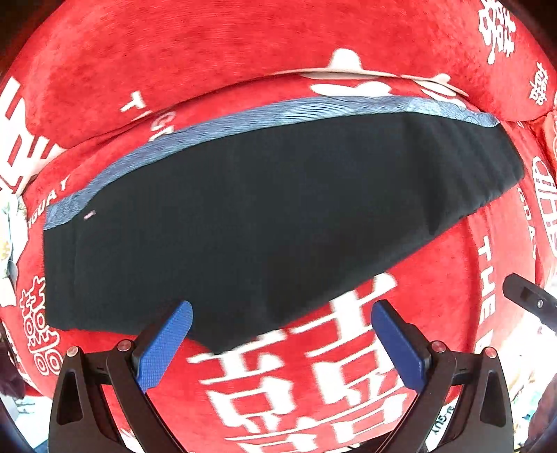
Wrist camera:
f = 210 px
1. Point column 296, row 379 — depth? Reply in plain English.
From the viewpoint of this photo, point column 296, row 379 is 166 mm away.
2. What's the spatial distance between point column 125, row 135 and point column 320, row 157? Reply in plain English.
The estimated distance from point column 320, row 157 to point column 125, row 135 is 267 mm.
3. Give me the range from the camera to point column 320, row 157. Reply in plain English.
Point column 320, row 157 has a depth from the camera of 193 mm.
